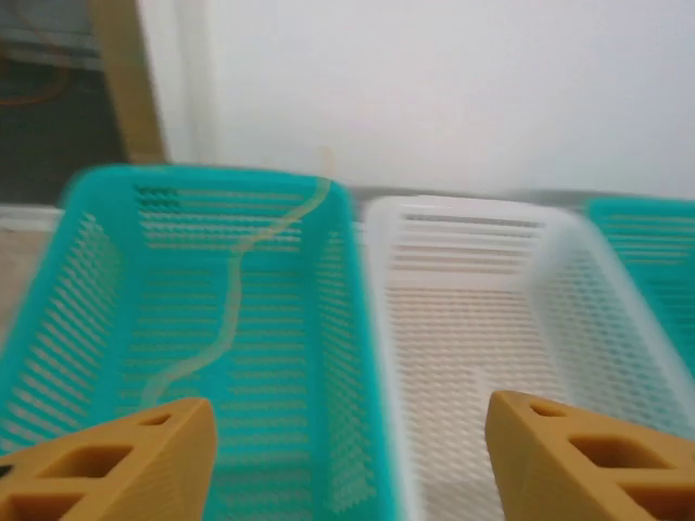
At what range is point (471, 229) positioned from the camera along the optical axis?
48.6 cm

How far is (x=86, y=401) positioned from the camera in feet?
1.165

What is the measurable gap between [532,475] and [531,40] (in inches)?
19.25

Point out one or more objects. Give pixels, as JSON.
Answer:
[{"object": "pale yellow cable", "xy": [231, 301]}]

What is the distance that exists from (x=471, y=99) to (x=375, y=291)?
11.05 inches

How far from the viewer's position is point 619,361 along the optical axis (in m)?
0.401

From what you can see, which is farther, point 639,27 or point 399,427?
point 639,27

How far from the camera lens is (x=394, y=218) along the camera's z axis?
46.2 cm

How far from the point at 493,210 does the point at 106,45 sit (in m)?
0.441

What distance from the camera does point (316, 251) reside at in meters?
0.470

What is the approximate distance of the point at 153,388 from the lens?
1.251 ft

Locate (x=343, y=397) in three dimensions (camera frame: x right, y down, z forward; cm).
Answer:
(0.0, 11.6, 35.1)

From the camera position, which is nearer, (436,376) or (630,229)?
(436,376)

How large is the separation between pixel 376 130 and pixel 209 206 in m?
0.226

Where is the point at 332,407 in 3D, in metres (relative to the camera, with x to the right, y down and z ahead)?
(-0.009, 0.132, 0.372)

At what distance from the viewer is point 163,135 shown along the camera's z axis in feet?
1.683

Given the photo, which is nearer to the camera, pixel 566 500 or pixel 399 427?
pixel 566 500

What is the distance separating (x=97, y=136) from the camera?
159.3 centimetres
